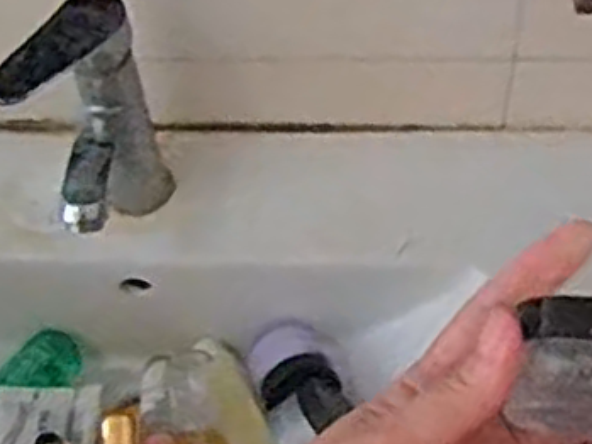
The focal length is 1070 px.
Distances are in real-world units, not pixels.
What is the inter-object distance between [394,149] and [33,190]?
26.6 cm

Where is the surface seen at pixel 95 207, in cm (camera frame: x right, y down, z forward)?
(-12.0, -0.9, 63.9)

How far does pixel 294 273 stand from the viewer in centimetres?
79.0

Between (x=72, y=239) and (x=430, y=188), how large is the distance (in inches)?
10.37

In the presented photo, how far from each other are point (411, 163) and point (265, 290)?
0.14m

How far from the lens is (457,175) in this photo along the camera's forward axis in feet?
2.57

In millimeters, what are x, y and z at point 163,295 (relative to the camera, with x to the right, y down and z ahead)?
(-98, 54, 795)

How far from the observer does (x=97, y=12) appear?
0.64 metres

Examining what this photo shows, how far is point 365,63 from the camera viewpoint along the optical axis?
737 mm

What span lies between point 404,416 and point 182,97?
1.514 ft

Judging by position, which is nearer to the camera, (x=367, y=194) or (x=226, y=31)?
(x=226, y=31)

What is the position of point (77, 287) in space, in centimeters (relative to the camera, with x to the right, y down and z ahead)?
(-16.1, 4.8, 78.4)

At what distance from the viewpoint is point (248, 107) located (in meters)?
0.77

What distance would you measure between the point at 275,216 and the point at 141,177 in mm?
108

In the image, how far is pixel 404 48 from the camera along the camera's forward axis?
0.72 metres

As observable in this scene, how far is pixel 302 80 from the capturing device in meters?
0.75

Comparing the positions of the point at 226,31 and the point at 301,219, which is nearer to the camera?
the point at 226,31

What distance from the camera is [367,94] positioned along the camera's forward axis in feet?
2.50

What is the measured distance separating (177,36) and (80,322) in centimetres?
23.3

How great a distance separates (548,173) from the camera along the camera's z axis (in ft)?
2.52

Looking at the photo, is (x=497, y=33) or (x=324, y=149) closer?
(x=497, y=33)
